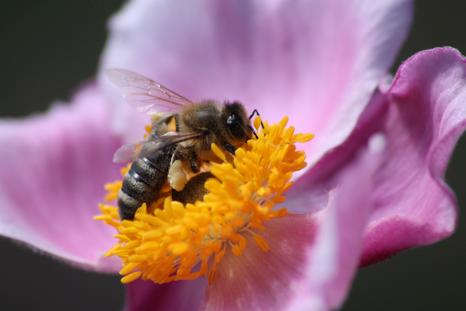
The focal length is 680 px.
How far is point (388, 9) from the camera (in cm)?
5.5
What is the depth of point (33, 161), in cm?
6.7
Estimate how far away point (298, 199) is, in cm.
5.7
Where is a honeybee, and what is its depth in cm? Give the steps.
Location: (172, 143)
Edges: (119, 192), (238, 101)
Apparent size = sqrt((238 - 119)^2 + (192 - 101)^2) = 150 px
Real size ≈ 1.1 cm
Depth = focal length * real size / apparent size = 680 * 1.1 / 150 = 5.0 cm
